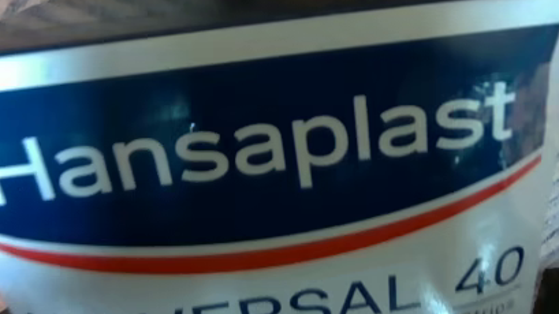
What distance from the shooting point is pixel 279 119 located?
51mm

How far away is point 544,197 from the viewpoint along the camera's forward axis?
0.06 meters

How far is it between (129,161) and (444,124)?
3.7cm

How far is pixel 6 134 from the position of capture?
5.2 cm

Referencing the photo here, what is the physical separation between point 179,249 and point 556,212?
3.51 inches

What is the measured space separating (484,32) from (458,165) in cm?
1.7

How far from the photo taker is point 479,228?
0.06 m

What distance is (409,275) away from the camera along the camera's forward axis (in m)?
0.06

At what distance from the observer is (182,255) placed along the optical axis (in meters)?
0.06

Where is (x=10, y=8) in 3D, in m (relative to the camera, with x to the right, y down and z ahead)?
(-0.047, -0.026, 0.080)

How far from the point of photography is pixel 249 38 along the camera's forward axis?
47 mm

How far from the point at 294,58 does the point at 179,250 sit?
2.8cm

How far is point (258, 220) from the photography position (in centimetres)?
5.6

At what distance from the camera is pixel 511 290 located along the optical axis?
66 mm

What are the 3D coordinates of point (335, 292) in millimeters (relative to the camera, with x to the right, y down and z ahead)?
(8, 18, 61)

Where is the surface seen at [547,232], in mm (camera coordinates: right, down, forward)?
(65, 19, 104)

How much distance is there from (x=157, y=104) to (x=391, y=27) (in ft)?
0.09
